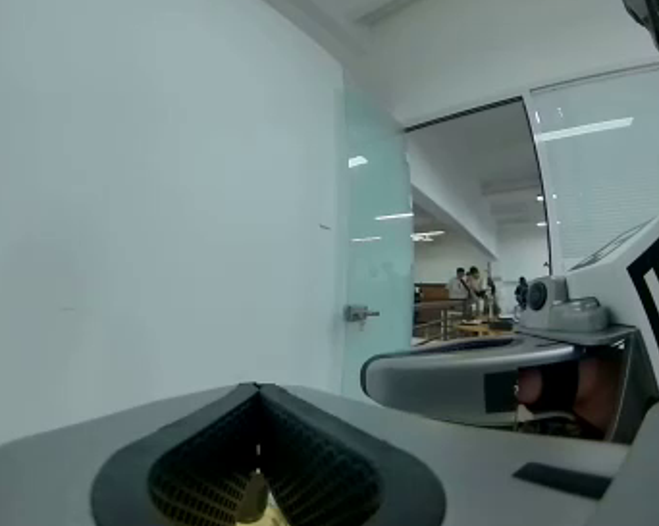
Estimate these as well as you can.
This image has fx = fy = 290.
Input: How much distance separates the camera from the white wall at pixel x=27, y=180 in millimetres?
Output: Roughly 454mm.
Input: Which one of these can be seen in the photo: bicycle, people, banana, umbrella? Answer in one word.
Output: People
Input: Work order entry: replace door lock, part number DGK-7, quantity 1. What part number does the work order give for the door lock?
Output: The part number given is DGK-7.
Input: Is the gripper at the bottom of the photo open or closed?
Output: The dark jaws meet at their far tips, so the gripper looks closed.
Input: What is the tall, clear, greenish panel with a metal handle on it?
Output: A glass door
